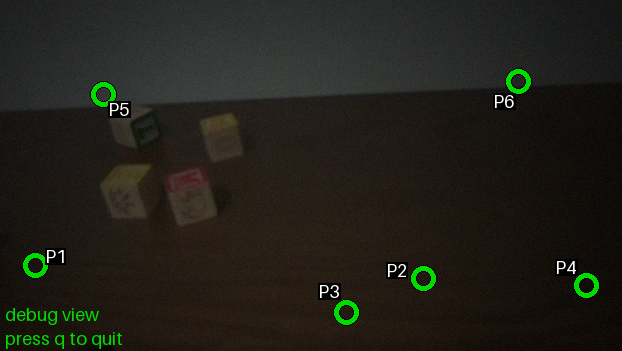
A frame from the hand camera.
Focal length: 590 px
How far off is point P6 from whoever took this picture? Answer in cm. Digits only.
57.7
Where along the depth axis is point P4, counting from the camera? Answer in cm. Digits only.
32.8
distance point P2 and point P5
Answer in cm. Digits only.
46.0
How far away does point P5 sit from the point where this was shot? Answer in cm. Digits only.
67.9
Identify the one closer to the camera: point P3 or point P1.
point P3
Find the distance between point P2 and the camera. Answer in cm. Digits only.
36.0
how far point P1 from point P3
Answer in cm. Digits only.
23.2
